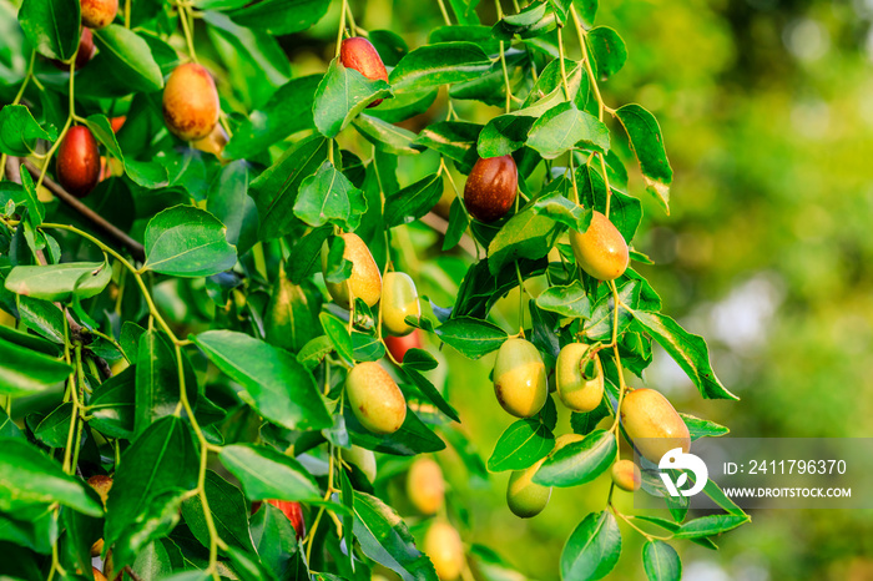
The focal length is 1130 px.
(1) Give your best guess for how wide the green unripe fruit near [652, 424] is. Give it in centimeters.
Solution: 1.9
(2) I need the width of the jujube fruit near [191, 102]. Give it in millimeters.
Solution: 24
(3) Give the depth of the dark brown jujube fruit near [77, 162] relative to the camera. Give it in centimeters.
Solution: 48.3
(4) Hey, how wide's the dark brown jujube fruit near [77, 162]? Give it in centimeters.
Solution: 1.8
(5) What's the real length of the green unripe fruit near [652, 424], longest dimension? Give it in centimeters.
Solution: 2.9
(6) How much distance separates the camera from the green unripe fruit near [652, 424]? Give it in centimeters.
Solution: 39.7
